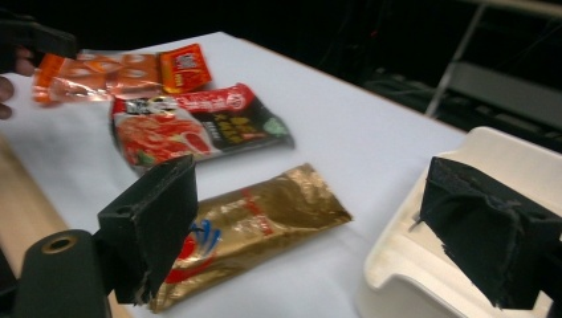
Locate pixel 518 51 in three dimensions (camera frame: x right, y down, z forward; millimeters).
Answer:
(1242, -560, 1489)

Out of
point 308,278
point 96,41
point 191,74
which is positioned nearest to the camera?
point 308,278

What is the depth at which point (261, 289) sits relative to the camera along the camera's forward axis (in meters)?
0.242

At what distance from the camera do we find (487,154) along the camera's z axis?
31.1 cm

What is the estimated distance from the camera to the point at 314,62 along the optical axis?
1.747 m

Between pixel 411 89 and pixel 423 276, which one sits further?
pixel 411 89

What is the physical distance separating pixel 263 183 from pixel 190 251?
0.332 feet

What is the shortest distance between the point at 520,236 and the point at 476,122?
2.124 metres

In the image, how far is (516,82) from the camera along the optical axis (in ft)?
4.623

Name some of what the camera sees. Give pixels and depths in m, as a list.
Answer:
- gold packet (252, 224): 0.256 m
- tray (423, 264): 0.271 m

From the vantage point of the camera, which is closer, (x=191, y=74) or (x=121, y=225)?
(x=121, y=225)

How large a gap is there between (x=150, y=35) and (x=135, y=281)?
1.462 m

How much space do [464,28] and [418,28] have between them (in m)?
0.284

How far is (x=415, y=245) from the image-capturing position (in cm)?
28.7

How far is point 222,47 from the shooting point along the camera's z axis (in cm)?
65.8

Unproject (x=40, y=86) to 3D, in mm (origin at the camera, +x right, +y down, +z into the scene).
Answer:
(-349, -104, 416)

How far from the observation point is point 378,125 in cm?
46.7

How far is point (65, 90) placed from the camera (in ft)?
1.386
